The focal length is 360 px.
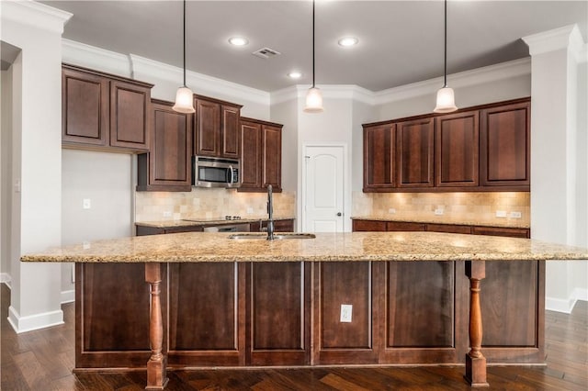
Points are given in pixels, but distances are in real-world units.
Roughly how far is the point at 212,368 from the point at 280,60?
3642mm

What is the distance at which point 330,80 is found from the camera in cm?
543

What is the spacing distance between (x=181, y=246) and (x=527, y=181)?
12.9 feet

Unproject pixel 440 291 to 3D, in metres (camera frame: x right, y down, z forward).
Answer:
(1.04, 0.68, 2.58)

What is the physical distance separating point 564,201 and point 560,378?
85.5 inches

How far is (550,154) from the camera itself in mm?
3953

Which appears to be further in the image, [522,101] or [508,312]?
[522,101]

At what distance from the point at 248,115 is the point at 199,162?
156cm

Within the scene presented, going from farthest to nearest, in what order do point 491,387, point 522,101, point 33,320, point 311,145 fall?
point 311,145 > point 522,101 > point 33,320 > point 491,387

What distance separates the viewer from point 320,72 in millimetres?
5078

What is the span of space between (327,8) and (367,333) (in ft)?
9.33

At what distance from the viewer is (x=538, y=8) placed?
339 cm

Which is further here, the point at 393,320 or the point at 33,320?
the point at 33,320

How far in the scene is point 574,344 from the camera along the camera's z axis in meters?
2.96

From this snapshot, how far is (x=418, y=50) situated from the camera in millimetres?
4340

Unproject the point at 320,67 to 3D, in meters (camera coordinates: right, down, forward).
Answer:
(0.35, -1.73, 4.90)

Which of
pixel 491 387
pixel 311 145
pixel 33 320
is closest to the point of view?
pixel 491 387

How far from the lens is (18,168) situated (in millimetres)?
3307

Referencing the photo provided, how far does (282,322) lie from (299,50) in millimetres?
3173

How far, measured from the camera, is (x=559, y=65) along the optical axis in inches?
154

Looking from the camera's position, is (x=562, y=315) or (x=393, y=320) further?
(x=562, y=315)

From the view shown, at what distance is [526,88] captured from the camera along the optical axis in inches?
181

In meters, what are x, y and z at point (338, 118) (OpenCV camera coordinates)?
(0.71, -1.22, 5.77)
